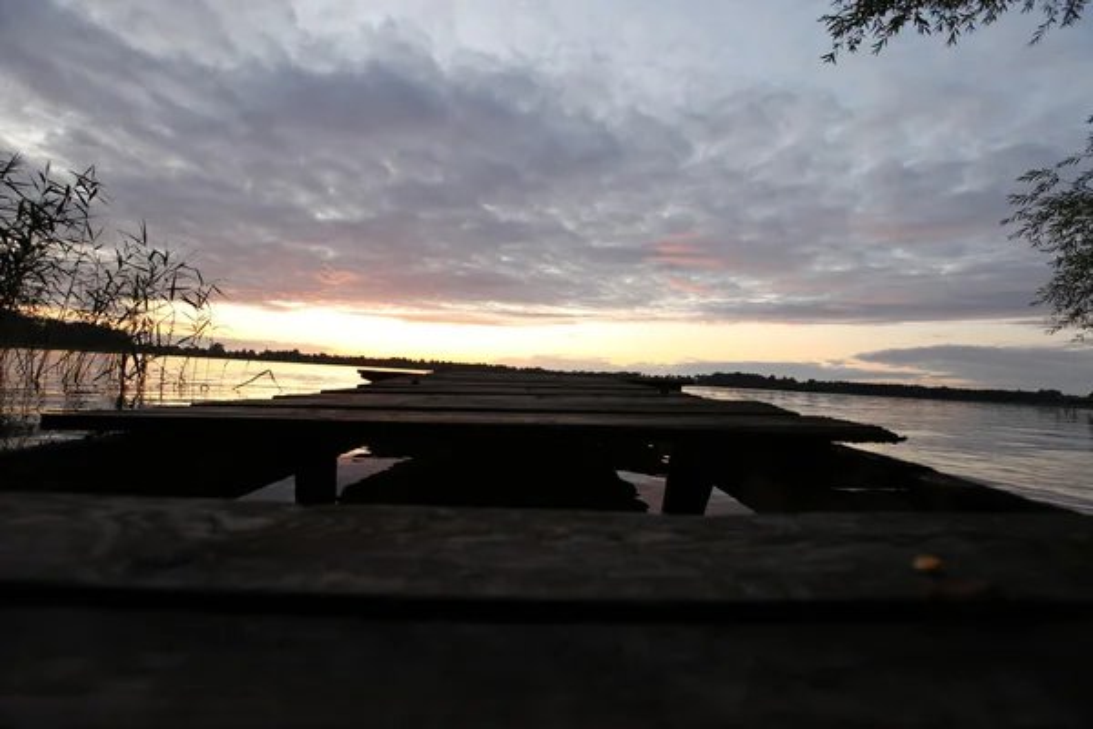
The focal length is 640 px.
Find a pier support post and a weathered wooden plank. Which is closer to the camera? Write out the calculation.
Pier support post: at (687, 482), depth ≈ 101.4 cm
Weathered wooden plank: at (465, 421), depth ≈ 84.1 cm
Compare the depths: 84.1 < 101.4
Answer: weathered wooden plank
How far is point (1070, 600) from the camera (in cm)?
38.6
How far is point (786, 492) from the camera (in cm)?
87.3
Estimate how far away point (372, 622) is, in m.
0.367
